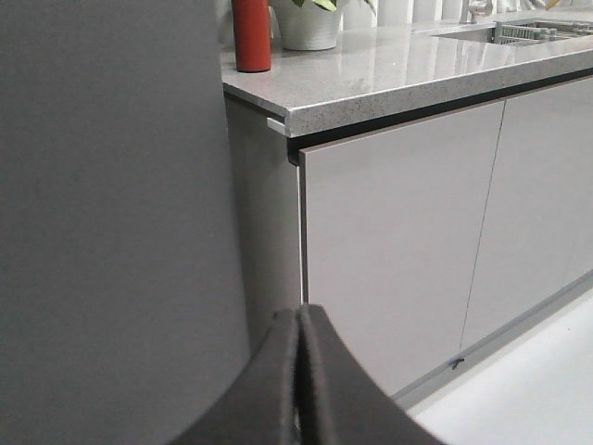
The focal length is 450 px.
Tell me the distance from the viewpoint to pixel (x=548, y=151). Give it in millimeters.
Approx. 1104 millimeters
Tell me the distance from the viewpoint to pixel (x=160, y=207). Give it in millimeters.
Approx. 565 millimeters
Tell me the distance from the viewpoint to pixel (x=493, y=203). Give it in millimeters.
Approx. 1066 millimeters
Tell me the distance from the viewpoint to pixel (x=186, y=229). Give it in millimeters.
Approx. 593 millimeters
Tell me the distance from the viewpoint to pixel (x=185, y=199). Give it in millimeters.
Approx. 581 millimeters
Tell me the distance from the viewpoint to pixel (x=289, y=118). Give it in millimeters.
Approx. 655 millimeters
